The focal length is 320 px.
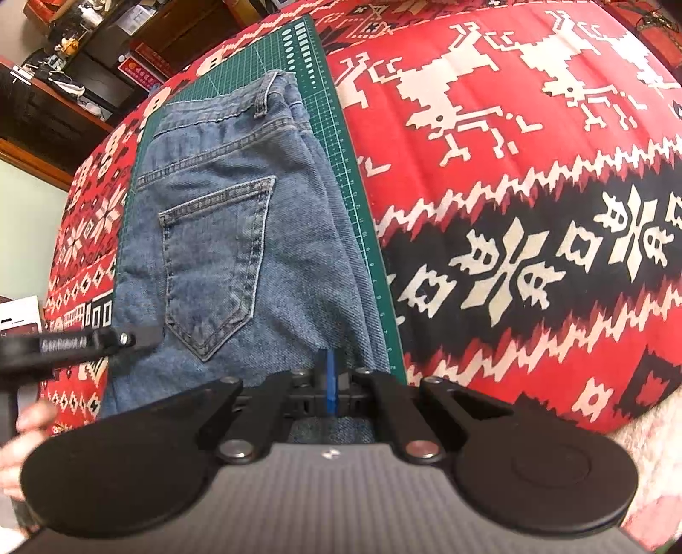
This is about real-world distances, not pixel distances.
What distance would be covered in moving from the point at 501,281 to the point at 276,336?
0.432ft

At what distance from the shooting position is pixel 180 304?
0.224 meters

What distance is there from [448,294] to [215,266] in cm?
15.7

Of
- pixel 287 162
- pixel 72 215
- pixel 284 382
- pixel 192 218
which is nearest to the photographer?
pixel 284 382

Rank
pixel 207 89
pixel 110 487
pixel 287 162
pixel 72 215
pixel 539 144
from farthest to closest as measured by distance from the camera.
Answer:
pixel 72 215 > pixel 207 89 > pixel 287 162 > pixel 539 144 > pixel 110 487

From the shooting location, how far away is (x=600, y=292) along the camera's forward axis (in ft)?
0.415

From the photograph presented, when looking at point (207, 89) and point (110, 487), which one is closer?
point (110, 487)

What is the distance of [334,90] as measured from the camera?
0.239 meters

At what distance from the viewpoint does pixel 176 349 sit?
0.721ft

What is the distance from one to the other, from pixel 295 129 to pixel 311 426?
0.193 m

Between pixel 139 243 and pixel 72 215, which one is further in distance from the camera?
pixel 72 215

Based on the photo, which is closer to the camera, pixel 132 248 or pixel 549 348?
pixel 549 348

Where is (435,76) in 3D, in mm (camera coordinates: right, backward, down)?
(84, -204, -162)

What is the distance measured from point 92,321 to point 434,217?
1.322 feet

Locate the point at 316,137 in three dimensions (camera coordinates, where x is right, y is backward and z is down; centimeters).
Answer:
(-1.1, -23.2, -11.4)

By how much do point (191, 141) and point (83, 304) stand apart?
0.285m

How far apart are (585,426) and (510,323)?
7.5cm

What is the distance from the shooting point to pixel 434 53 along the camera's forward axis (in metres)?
0.210

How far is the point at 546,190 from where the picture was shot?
0.152m

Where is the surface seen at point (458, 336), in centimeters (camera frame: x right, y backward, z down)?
(6.8, -15.7, 3.0)

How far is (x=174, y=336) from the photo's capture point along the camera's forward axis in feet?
0.729

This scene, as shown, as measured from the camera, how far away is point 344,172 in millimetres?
211

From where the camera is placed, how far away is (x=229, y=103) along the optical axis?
25.4 centimetres
